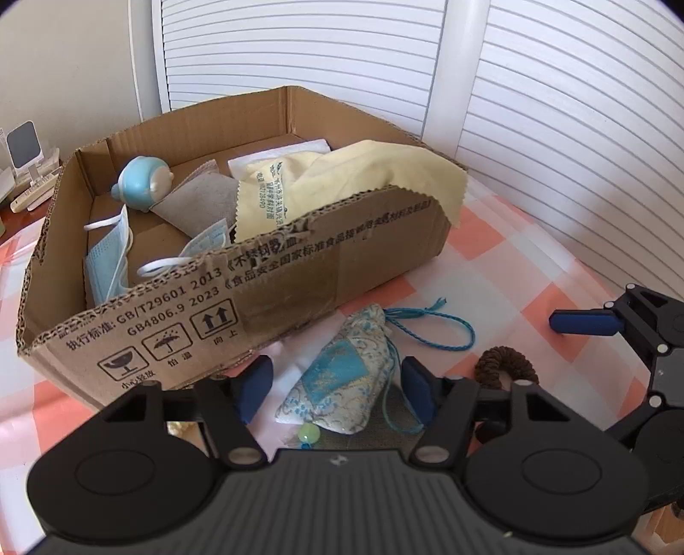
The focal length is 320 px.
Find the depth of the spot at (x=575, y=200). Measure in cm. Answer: The depth is 31.3 cm.
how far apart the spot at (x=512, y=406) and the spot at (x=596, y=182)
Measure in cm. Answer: It's about 37.4 cm.
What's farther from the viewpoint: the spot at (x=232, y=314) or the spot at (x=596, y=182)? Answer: The spot at (x=596, y=182) is further away.
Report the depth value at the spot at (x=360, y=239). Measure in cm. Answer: Somewhere near 15.6 cm.
